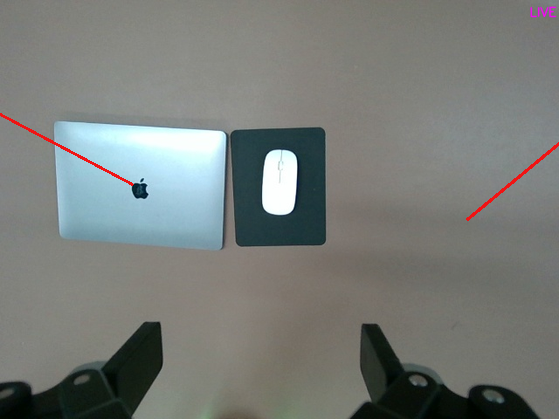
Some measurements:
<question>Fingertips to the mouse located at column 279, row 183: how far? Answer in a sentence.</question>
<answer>From the fingertips, the distance to the mouse located at column 279, row 183 comes to 43.5 centimeters.</answer>
